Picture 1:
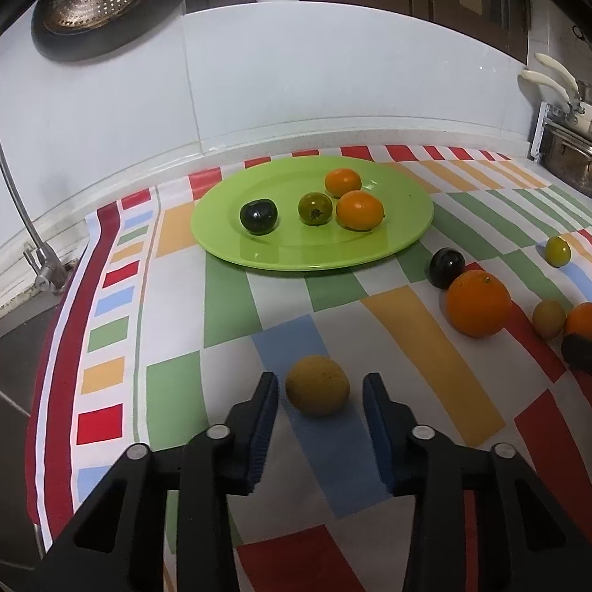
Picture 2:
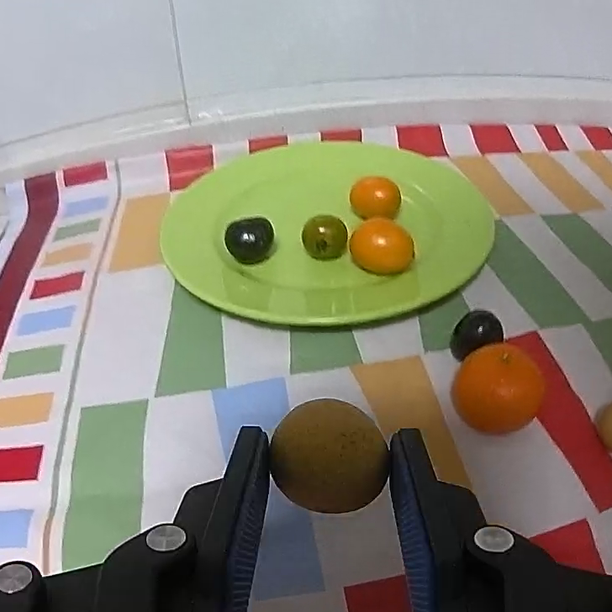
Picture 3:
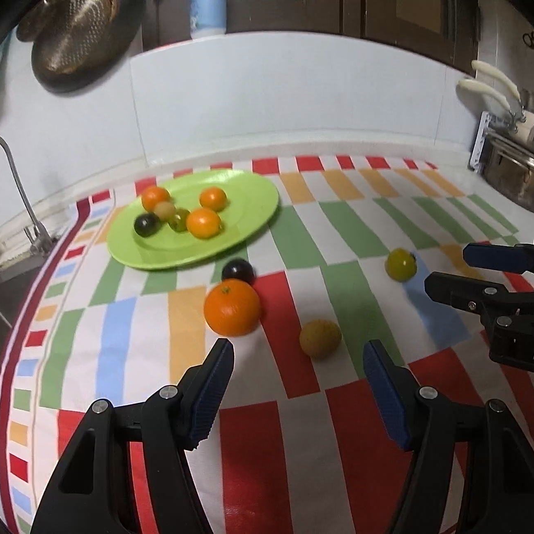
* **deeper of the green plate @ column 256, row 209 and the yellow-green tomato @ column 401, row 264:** the green plate
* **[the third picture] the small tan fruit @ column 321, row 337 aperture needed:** 1.1 in
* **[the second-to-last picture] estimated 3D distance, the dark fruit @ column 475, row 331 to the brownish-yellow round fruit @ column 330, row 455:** 6.1 in
